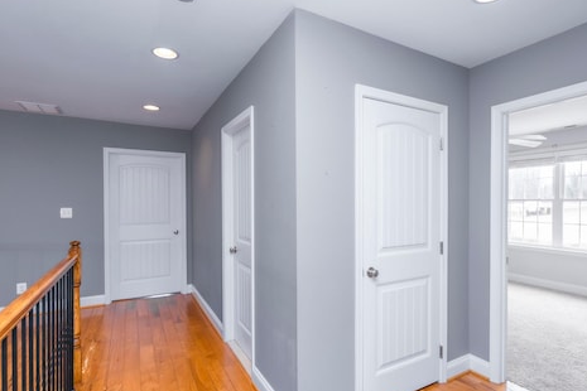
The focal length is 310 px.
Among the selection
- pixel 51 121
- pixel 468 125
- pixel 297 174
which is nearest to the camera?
pixel 297 174

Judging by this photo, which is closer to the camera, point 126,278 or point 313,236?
point 313,236

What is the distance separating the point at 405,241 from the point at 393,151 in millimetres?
630

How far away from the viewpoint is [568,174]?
475cm

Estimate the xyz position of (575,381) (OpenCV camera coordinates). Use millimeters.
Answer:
(2141, 1418, 2255)

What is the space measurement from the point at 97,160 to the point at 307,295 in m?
3.80

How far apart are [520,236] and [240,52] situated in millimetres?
5682

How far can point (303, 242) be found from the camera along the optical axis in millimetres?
1763

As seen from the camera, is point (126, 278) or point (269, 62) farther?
point (126, 278)

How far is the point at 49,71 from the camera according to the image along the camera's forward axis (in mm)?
2682

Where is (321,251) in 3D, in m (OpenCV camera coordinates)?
(0.17, 0.34, 1.82)

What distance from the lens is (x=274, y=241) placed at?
2036mm

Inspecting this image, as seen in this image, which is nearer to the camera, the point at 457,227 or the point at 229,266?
the point at 457,227

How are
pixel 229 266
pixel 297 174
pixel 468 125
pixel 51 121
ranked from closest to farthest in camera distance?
pixel 297 174, pixel 468 125, pixel 229 266, pixel 51 121

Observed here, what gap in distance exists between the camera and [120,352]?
2.83 m

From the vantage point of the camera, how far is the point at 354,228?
1.93m

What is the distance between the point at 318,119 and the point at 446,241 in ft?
4.58

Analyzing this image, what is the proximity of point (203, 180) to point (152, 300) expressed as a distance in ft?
6.31

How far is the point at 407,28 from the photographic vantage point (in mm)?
1993

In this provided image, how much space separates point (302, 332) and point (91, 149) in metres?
3.94

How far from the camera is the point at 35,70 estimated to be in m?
2.66

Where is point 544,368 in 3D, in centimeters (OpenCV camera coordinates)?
(206, 143, 244)

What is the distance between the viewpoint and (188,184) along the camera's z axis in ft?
15.7
